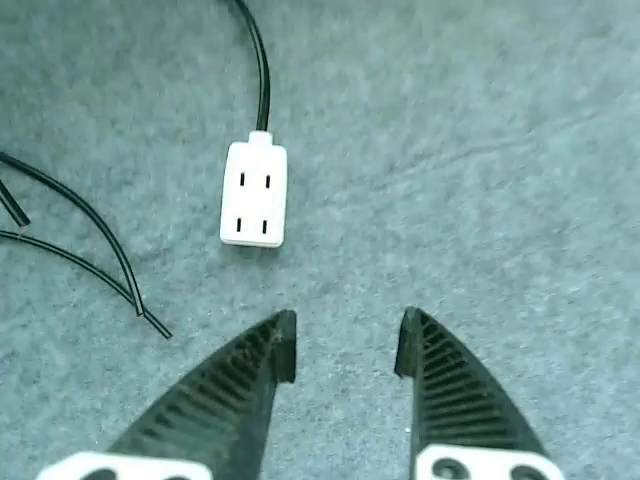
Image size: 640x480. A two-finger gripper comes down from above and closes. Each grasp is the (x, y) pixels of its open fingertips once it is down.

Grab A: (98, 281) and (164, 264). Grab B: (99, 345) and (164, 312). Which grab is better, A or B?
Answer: A

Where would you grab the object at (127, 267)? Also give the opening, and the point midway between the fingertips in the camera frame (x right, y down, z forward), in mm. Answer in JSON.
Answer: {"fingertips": [[109, 291], [158, 269]], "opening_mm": 27, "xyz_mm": [-100, 20, 231]}

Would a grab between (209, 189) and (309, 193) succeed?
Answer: Yes

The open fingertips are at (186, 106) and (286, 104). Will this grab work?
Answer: No

